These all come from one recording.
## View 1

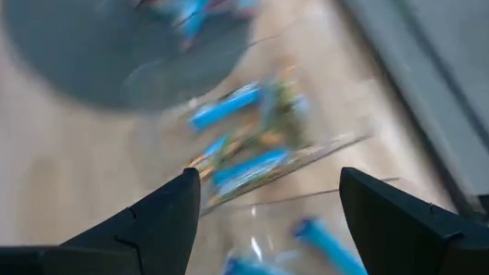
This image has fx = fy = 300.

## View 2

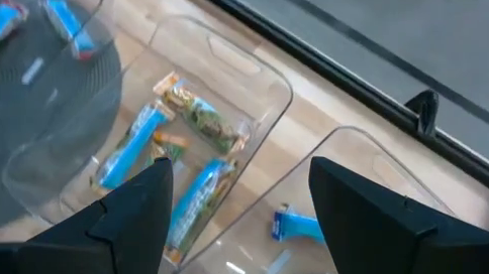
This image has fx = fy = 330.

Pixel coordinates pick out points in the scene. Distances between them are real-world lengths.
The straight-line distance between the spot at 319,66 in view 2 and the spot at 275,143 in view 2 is fifteen centimetres.
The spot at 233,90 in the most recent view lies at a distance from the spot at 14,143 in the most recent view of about twenty-eight centimetres.
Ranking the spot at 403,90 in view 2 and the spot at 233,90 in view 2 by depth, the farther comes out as the spot at 403,90 in view 2.
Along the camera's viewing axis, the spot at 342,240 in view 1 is forty-one centimetres out.
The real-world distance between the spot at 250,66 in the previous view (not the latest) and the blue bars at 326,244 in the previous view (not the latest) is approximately twenty-eight centimetres.
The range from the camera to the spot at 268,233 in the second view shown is thirty-nine centimetres.
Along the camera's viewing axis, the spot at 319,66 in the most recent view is fifty centimetres out.
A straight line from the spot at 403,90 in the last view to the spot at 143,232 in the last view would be one hundred ninety-three centimetres long.
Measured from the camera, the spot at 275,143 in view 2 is forty-four centimetres away.
